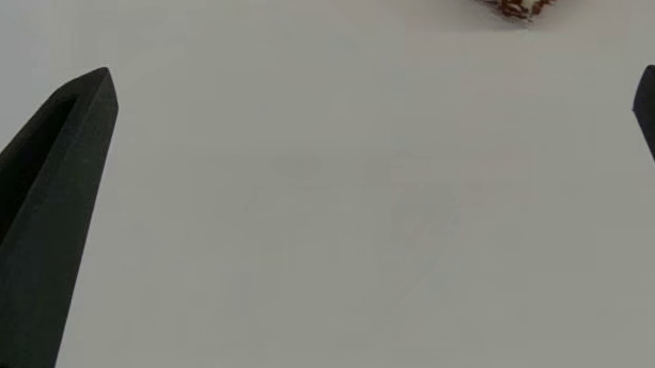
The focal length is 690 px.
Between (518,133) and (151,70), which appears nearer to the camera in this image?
(518,133)

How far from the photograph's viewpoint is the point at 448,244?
21.5 centimetres

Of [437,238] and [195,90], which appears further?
[195,90]

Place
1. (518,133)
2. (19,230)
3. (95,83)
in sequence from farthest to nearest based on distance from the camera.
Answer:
1. (518,133)
2. (95,83)
3. (19,230)

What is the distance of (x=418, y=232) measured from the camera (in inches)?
8.59

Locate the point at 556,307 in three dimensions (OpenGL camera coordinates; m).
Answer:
(0.065, -0.035, -0.200)

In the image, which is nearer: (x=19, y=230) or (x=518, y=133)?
(x=19, y=230)

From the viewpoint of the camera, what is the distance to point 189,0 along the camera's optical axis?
30.5cm

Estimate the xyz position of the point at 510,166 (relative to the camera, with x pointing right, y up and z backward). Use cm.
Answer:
(6.3, 0.6, -23.7)

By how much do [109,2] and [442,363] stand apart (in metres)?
0.216

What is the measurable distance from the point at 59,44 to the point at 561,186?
0.674ft

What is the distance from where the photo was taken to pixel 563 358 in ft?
0.620

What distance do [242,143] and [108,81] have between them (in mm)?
128

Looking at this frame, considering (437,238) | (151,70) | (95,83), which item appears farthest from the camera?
(151,70)

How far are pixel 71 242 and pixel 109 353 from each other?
0.101 m

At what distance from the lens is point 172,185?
231 mm

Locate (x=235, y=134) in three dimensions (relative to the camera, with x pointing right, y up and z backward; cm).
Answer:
(-3.3, 1.8, -24.7)

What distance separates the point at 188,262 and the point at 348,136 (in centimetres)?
7.4

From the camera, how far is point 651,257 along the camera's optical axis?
0.693ft

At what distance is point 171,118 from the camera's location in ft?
0.828

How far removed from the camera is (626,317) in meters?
0.198

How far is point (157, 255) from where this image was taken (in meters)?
0.212

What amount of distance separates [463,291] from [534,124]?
80 mm
